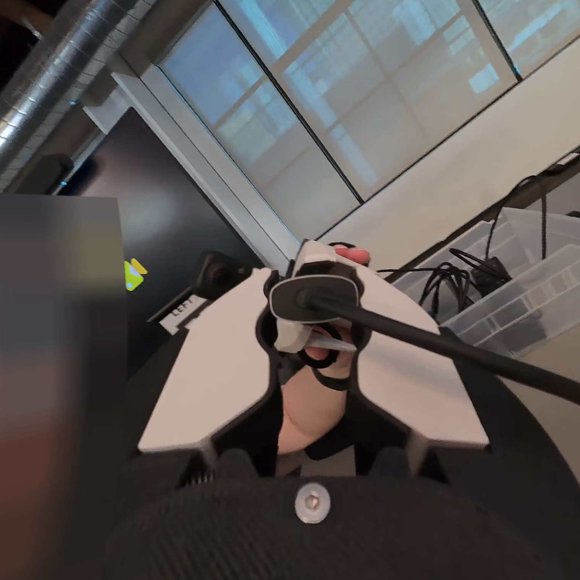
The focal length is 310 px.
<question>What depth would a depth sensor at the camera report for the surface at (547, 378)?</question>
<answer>~0.06 m</answer>
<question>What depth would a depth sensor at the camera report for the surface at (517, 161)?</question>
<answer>~2.41 m</answer>
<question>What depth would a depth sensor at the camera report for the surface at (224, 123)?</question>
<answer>~2.84 m</answer>
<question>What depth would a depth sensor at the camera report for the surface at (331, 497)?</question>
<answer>~0.05 m</answer>
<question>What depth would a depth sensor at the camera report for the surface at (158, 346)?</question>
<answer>~1.83 m</answer>
